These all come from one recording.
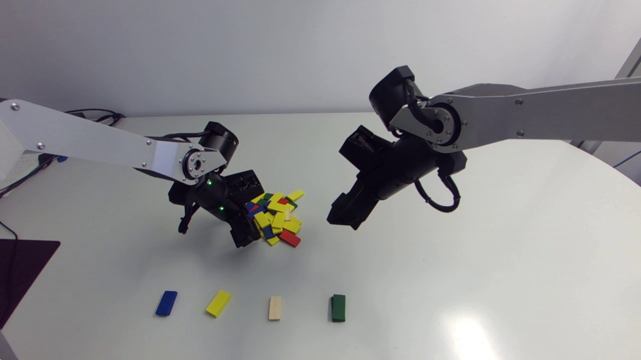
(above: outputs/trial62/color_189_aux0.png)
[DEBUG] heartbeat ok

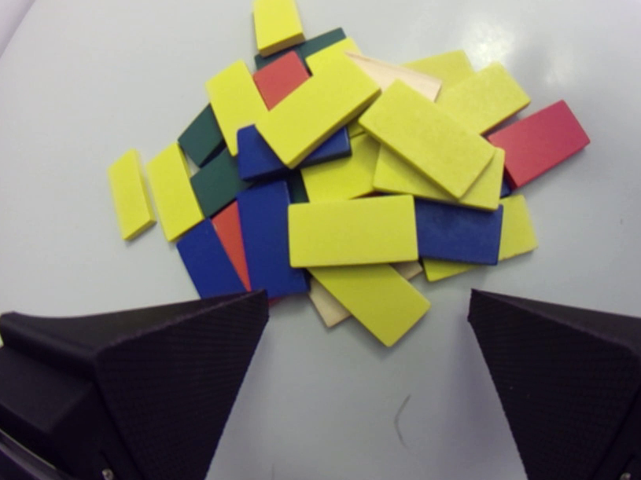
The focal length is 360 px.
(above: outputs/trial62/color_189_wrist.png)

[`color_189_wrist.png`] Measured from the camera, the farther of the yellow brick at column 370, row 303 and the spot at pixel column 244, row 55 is the spot at pixel column 244, row 55.
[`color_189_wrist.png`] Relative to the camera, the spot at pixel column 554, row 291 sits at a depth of 11.0 cm.
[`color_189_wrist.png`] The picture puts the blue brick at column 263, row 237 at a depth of 12.9 cm.
